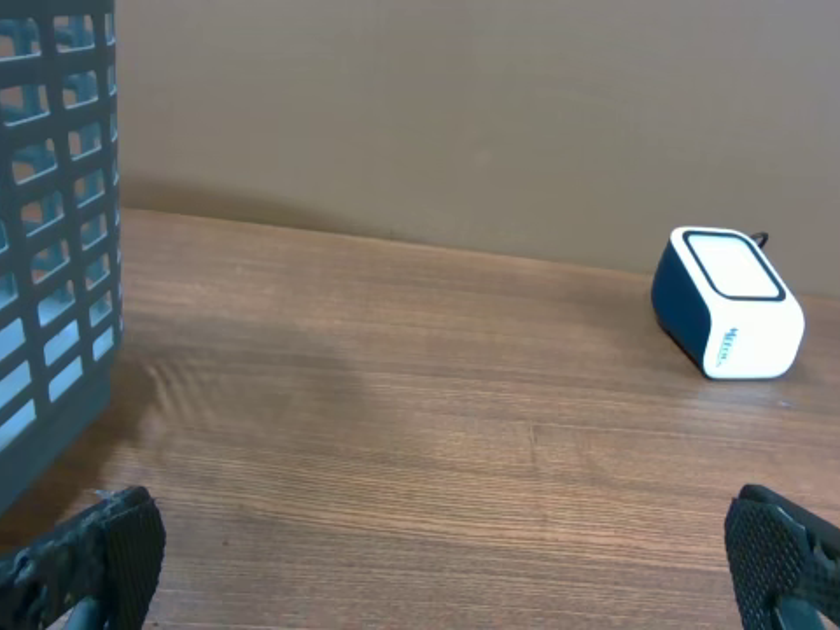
the basket near (4,324) lateral position vs fingertips	181 millimetres to the left
the basket near (4,324) depth	230 millimetres
